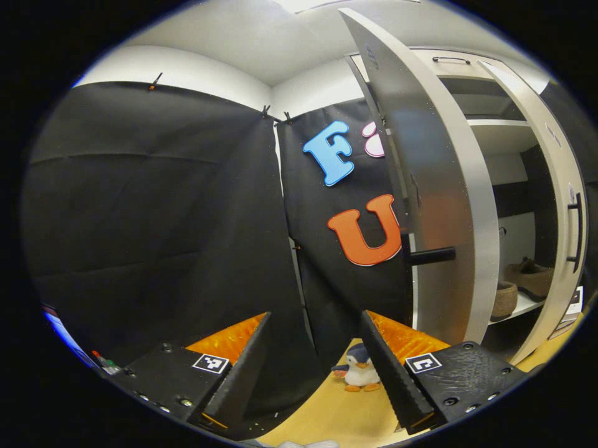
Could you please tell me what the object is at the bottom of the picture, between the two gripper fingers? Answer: A toy penguin.
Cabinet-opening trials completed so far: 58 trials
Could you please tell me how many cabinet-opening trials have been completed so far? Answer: 58 trials.
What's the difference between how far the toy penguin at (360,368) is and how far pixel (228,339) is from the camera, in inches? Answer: 13.1
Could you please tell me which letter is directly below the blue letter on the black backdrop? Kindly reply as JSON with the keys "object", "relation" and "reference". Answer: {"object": "orange letter U", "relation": "below", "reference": "blue letter F"}
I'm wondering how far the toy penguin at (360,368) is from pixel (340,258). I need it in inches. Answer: 24.7
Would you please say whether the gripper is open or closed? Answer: It is open.
